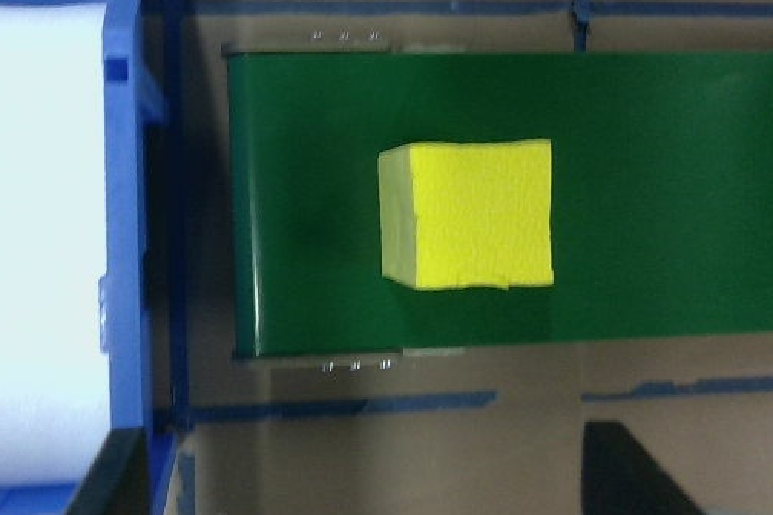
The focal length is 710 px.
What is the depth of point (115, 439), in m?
0.13
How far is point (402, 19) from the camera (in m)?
0.42
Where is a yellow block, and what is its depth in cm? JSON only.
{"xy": [470, 216], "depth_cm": 30.0}
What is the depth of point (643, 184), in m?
0.35
